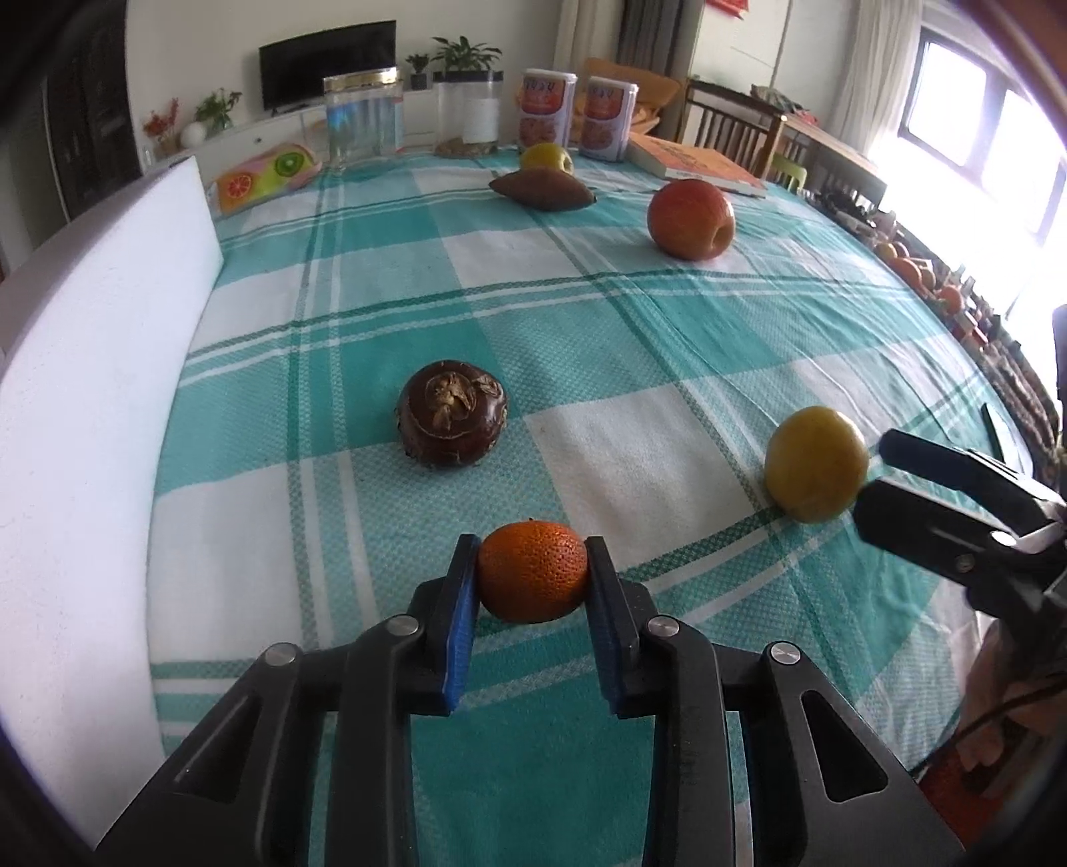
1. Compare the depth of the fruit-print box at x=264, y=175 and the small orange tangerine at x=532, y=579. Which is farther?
Given the fruit-print box at x=264, y=175 and the small orange tangerine at x=532, y=579, the farther one from the lens is the fruit-print box.
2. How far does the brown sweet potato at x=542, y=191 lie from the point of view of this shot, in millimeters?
Relative to the camera, the brown sweet potato at x=542, y=191 sits at a depth of 292 mm.
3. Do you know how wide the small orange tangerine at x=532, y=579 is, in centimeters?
The estimated width of the small orange tangerine at x=532, y=579 is 2.9 cm.
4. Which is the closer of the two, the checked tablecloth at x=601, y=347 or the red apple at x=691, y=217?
Of the checked tablecloth at x=601, y=347 and the red apple at x=691, y=217, the lower depth value goes to the checked tablecloth.
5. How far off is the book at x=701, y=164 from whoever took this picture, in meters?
The book at x=701, y=164 has a depth from the camera of 0.445 m.
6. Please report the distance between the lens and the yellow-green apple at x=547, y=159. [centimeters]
Along the camera's viewing axis, the yellow-green apple at x=547, y=159 is 31.1 cm out.
